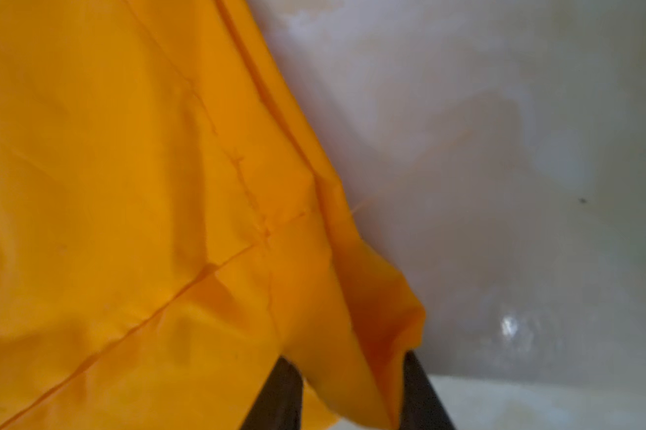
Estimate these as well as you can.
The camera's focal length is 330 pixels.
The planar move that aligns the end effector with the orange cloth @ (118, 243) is six centimetres to the left and three centimetres up.
